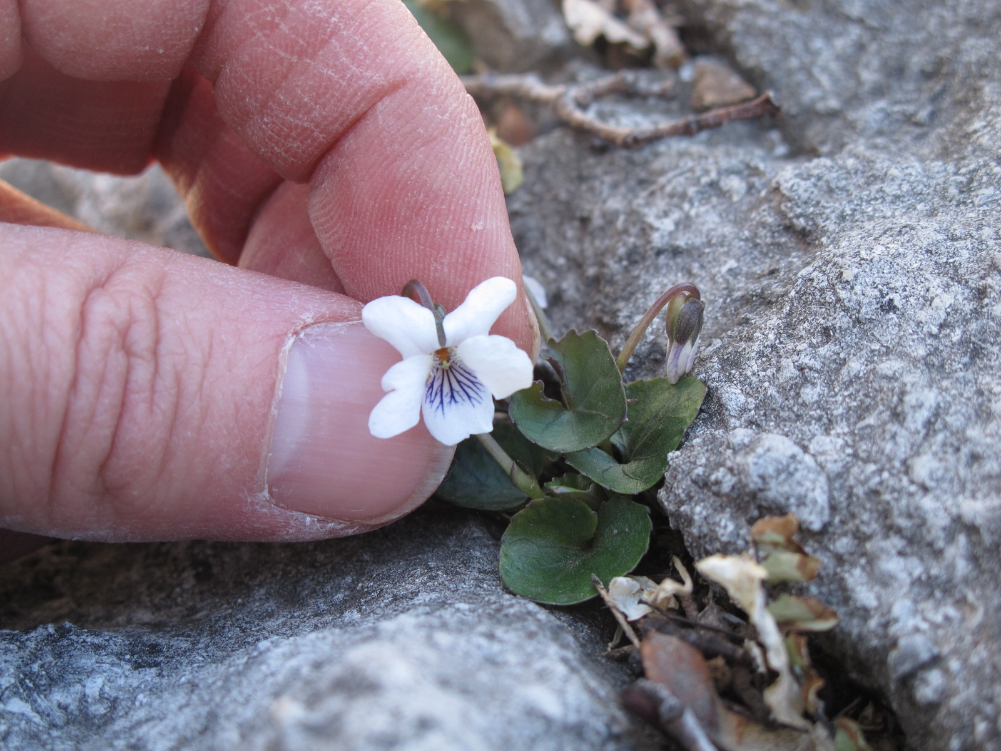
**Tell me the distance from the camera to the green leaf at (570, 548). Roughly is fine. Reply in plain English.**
Measured from the camera, the green leaf at (570, 548) is 0.09 meters away.

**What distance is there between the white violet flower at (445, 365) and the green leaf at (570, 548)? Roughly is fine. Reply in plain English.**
distance from the white violet flower at (445, 365) to the green leaf at (570, 548) is roughly 0.02 meters

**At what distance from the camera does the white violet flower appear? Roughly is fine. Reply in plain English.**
Along the camera's viewing axis, the white violet flower is 0.09 meters out.

